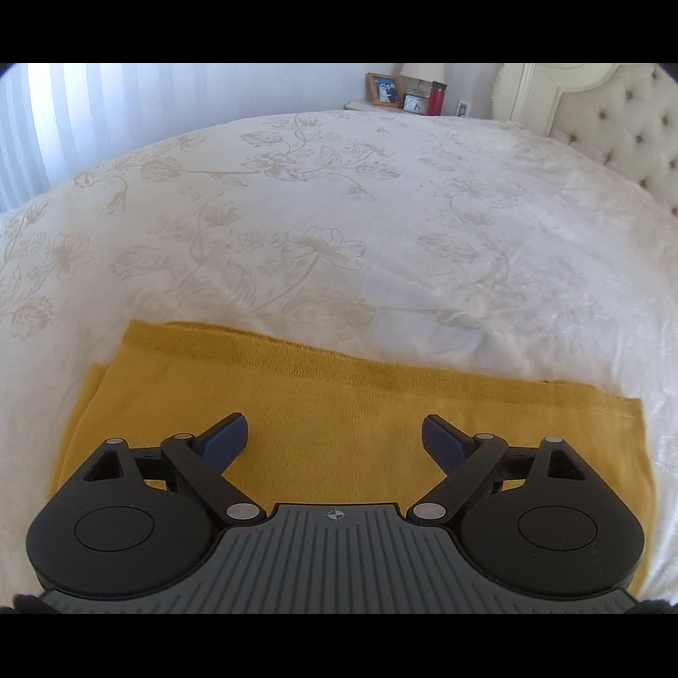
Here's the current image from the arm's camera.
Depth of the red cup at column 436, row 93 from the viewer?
That's 88.1 cm.

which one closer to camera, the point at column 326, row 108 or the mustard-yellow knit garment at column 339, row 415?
The mustard-yellow knit garment at column 339, row 415, it seems.

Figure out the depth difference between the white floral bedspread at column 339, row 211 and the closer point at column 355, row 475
Close to 15.6 cm.

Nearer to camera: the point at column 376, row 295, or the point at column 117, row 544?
The point at column 117, row 544 is the nearer one.

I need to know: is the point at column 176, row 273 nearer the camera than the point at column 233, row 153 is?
Yes.

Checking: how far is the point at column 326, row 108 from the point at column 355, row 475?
Best guess: 146.4 cm.

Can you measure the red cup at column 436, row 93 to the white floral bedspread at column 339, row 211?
Approximately 110.0 cm.

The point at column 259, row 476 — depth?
Around 13.9 cm.

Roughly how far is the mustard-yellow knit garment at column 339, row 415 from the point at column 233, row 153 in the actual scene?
Around 38.4 cm.

